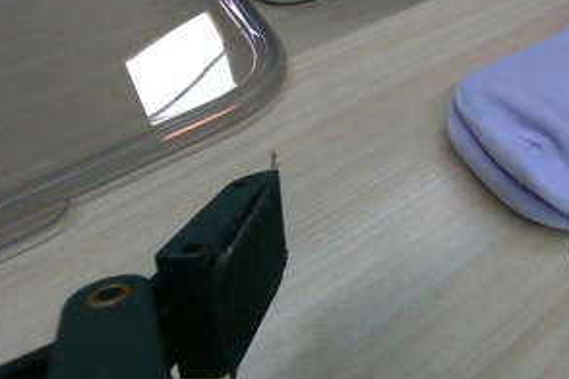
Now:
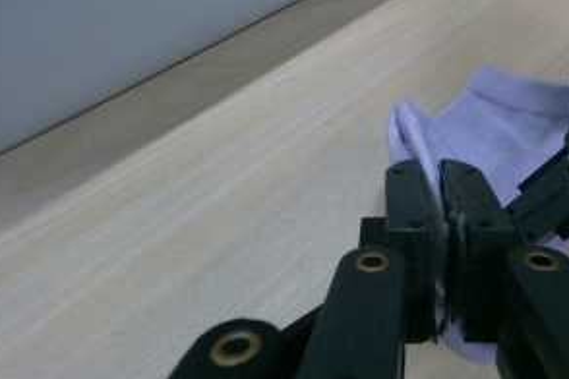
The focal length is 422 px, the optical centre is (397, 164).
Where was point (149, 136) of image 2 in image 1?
out of view
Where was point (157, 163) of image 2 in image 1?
[431, 15]
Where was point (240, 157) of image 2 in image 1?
[493, 20]
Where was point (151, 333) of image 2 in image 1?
[438, 118]
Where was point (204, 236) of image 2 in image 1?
[470, 66]
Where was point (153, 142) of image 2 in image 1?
[426, 2]
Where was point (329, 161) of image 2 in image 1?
[566, 33]
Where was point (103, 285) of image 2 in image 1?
[401, 83]
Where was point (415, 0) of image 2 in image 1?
out of view
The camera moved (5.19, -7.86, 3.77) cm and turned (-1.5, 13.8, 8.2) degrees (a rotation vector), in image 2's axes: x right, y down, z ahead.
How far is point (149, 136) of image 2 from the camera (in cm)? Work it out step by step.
Match in image 1: out of view, so can't triangulate
Depth by eye ≈ 17.5 cm
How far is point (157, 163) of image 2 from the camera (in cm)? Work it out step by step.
Match in image 1: (431, 15)
Lens distortion: small
Without the rotation = (431, 15) rotated by (1.5, -13.8, -8.2) degrees = (306, 4)
Shift in y = 4 − 163 = -159 px
Pixels from centre = 4 − 164 = -160 px
Depth = (focal length × move down − pixels from centre × move ahead) / shift = (422 × (-7.86) − (-160) × 3.77) / (-159) = (-3316.92 − (-603.2)) / (-159) = -2713.72 / (-159) = 17.1 cm
